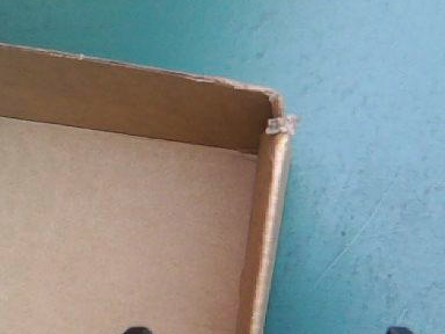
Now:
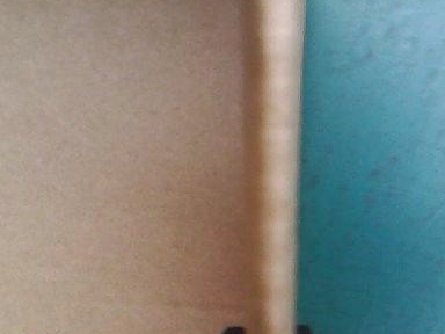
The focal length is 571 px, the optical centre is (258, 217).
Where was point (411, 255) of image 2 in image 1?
[309, 299]
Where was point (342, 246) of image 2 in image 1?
[271, 294]
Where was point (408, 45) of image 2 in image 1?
[304, 189]
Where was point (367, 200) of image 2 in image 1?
[285, 268]
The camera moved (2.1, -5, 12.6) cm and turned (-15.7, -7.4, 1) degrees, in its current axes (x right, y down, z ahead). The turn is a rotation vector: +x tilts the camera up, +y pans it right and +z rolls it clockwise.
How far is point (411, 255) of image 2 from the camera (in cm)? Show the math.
Same point in image 1: (309, 299)
Lens distortion: small
Without the rotation = (309, 299) rotated by (15.7, 7.4, -1) degrees = (385, 140)
Parallax in y = 140 - 255 = -115 px
Pixels from centre = 140 - 217 = -77 px
Depth = (focal length · move down - pixels from centre · move ahead) / parallax = (571 · (-5) - (-77) · 12.6) / (-115) = (-2855 - (-970.2)) / (-115) = -1884.8 / (-115) = 16.4 cm
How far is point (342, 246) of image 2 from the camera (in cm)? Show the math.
Same point in image 1: (271, 294)
Lens distortion: small
Without the rotation = (271, 294) rotated by (15.7, 7.4, -1) degrees = (346, 135)
Parallax in y = 135 - 246 = -111 px
Pixels from centre = 135 - 217 = -82 px
Depth = (focal length · move down - pixels from centre · move ahead) / parallax = (571 · (-5) - (-82) · 12.6) / (-111) = (-2855 - (-1033.2)) / (-111) = -1821.8 / (-111) = 16.4 cm
